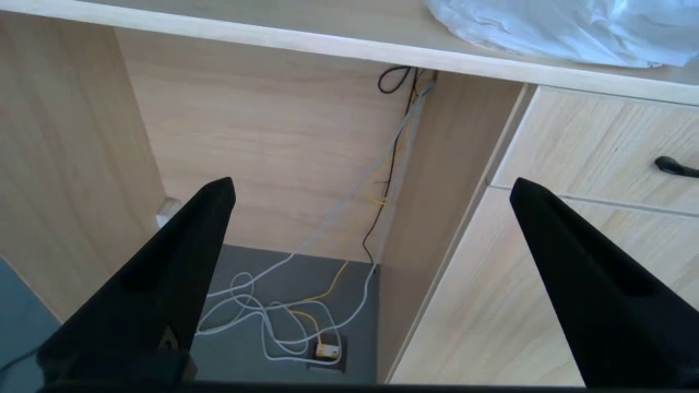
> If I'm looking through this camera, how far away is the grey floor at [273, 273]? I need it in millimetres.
From the lens, the grey floor at [273, 273] is about 1245 mm away.
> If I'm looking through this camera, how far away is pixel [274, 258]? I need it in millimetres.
From the lens, pixel [274, 258] is about 1280 mm away.
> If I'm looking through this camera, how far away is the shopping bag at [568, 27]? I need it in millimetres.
From the lens, the shopping bag at [568, 27] is about 323 mm away.
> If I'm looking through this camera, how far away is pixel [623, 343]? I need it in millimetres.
From the lens, pixel [623, 343] is about 79 mm away.
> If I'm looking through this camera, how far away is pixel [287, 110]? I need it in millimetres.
From the lens, pixel [287, 110] is about 941 mm away.
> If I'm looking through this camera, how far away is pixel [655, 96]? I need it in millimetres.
From the lens, pixel [655, 96] is about 348 mm away.
